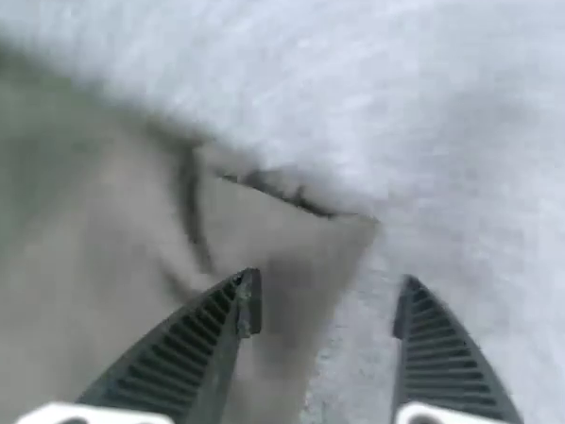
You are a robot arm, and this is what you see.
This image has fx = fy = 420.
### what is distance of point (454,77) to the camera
Approximately 16.5 centimetres.

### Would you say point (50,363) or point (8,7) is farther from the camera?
Point (50,363).

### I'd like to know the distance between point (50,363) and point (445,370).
Approximately 14.0 centimetres.

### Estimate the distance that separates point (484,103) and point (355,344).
Approximately 11.4 centimetres.

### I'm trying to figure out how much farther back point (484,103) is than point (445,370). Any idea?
Approximately 8.3 centimetres.

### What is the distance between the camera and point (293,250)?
Approximately 15.9 centimetres.

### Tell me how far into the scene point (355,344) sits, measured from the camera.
Approximately 18.7 centimetres.

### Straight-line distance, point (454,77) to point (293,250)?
Approximately 9.2 centimetres.

